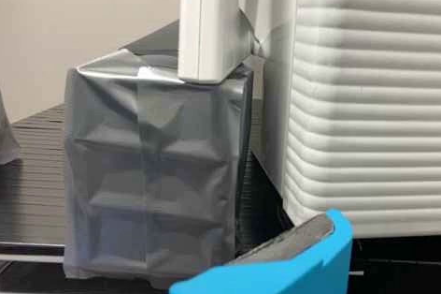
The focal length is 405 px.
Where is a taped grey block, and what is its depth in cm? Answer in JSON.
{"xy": [155, 178], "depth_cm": 21.0}
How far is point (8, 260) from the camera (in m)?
0.261
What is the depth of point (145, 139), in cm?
20.2
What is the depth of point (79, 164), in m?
0.207
